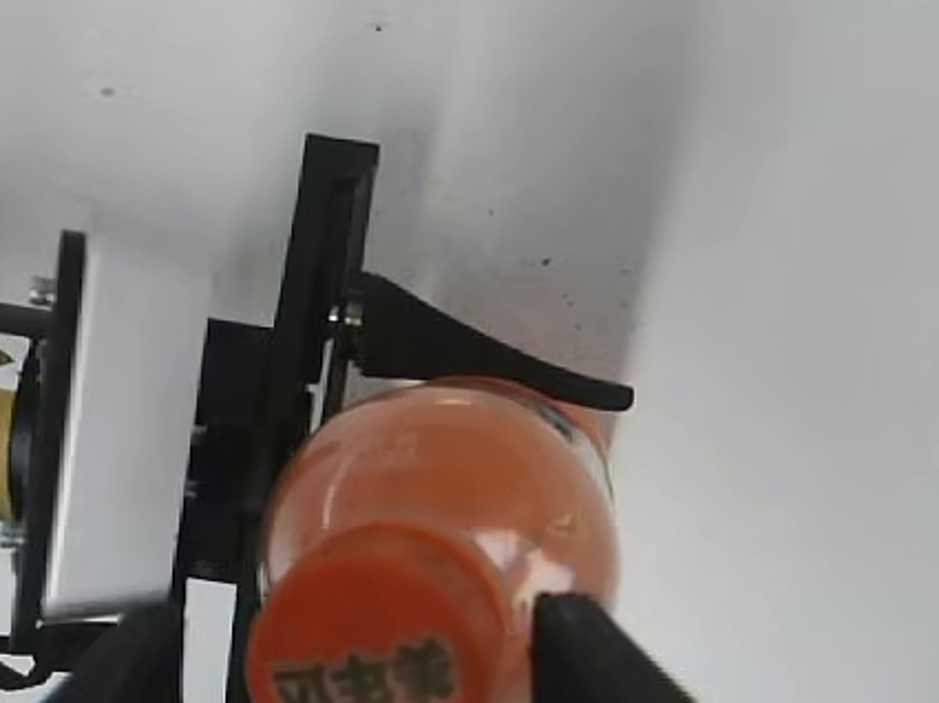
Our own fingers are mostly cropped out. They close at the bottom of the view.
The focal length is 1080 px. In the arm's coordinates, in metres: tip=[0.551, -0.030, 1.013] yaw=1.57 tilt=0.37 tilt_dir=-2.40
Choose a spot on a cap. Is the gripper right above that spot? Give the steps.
Cap: pixel (370, 673)
Going straight down, the gripper lands at: (359, 679)
Gap right in the picture ~ 0.002 m
Gap up in the picture ~ 0.001 m
Picture right, in the arm's axes = (cos(yaw), sin(yaw)) = (cos(1.57), sin(1.57)) = (0.001, 1.000)
Picture up, in the arm's axes = (-sin(yaw), cos(yaw)) = (-1.000, 0.001)
Move = gap right * picture right + gap up * picture up = 0.002 * (0.001, 1.000) + 0.001 * (-1.000, 0.001) = (-0.001, 0.002) m
Goal = tip + move = (0.551, -0.030) + (-0.001, 0.002) = (0.550, -0.028) m
Length of the move = sqrt((-0.001)**2 + 0.002**2) = 0.002 m
Lined up (within 0.02 m)? 0.002 < 0.02, so yes
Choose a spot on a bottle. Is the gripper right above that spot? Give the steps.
Bottle: pixel (520, 480)
Going straight down, the gripper lands at: (359, 679)
Gap right in the picture ~ 0.014 m
Gap up in the picture ~ 0.015 m
Picture right, in the arm's axes = (cos(yaw), sin(yaw)) = (cos(1.57), sin(1.57)) = (0.001, 1.000)
Picture up, in the arm's axes = (-sin(yaw), cos(yaw)) = (-1.000, 0.001)
Move = gap right * picture right + gap up * picture up = 0.014 * (0.001, 1.000) + 0.015 * (-1.000, 0.001) = (-0.015, 0.014) m
Goal = tip + move = (0.551, -0.030) + (-0.015, 0.014) = (0.536, -0.016) m
Length of the move = sqrt((-0.015)**2 + 0.014**2) = 0.021 m
Lined up (within 0.02 m)? 0.021 >= 0.02, so no
